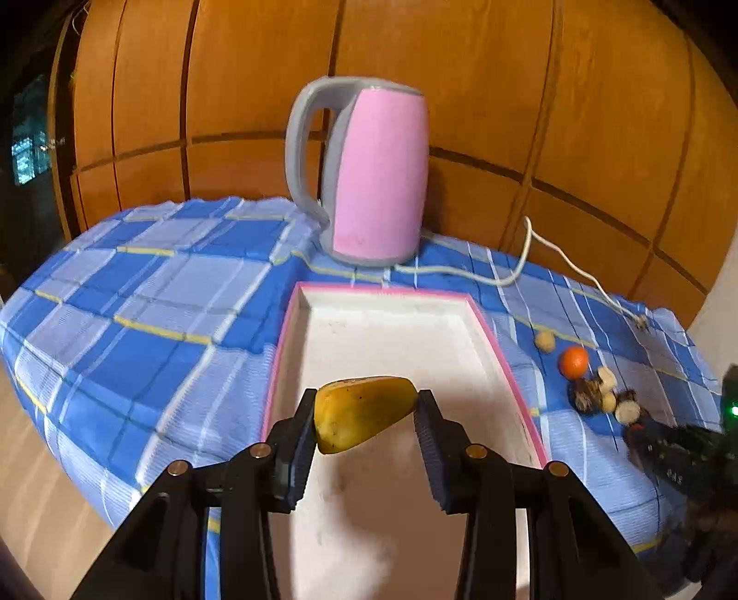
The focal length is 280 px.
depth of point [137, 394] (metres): 0.180
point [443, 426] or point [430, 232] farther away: point [430, 232]
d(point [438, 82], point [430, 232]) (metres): 0.285
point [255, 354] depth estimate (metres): 0.241
